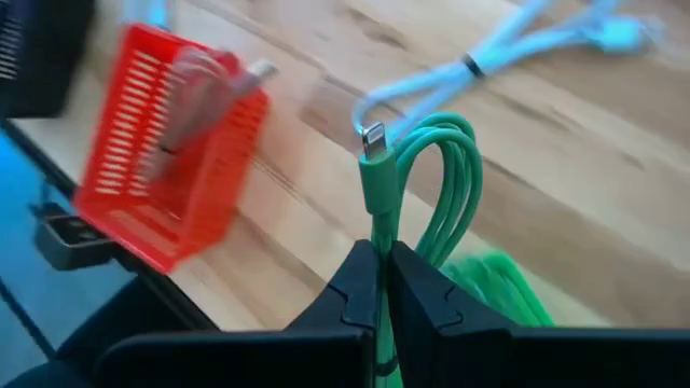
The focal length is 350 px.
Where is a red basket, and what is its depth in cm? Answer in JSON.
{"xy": [166, 217], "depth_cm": 29.9}
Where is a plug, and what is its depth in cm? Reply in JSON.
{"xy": [623, 36], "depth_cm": 18.4}
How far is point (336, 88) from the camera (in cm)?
25.4
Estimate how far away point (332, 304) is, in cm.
6.6
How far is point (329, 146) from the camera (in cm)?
25.7
